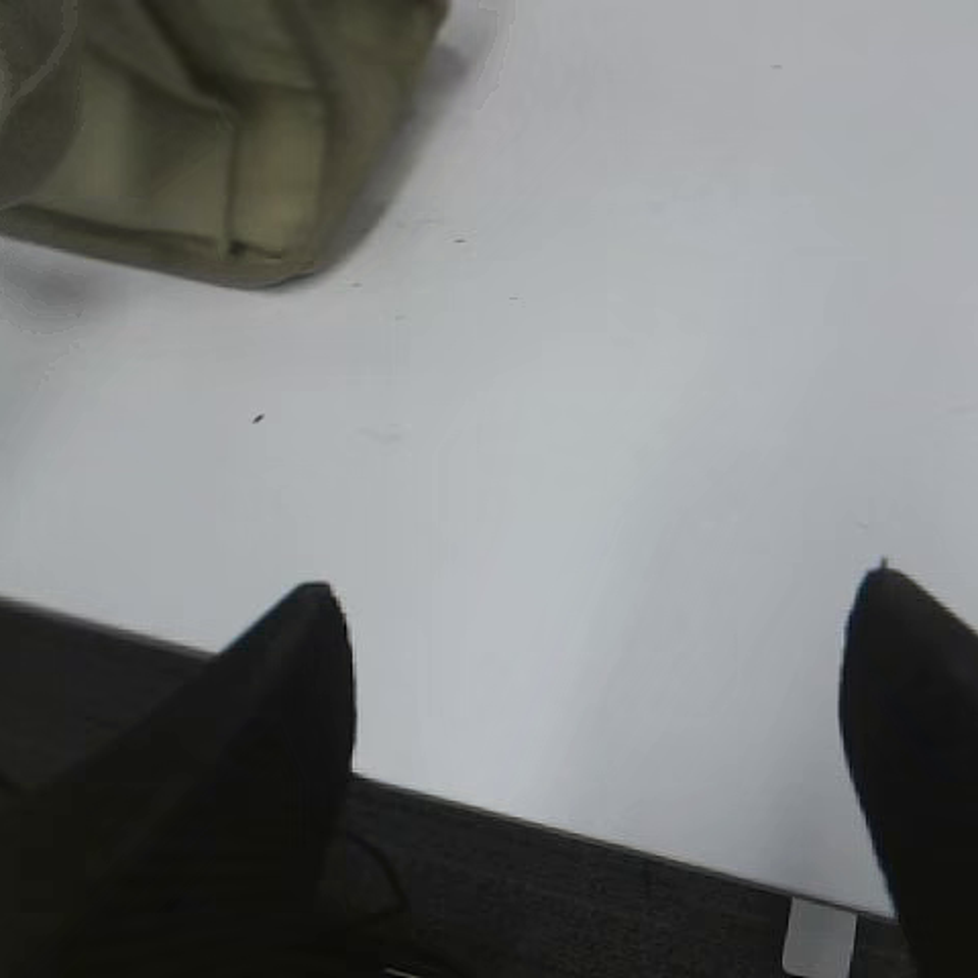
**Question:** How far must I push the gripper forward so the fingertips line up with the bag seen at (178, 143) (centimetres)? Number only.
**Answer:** 28.3

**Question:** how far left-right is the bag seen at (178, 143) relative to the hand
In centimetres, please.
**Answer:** left: 14.8

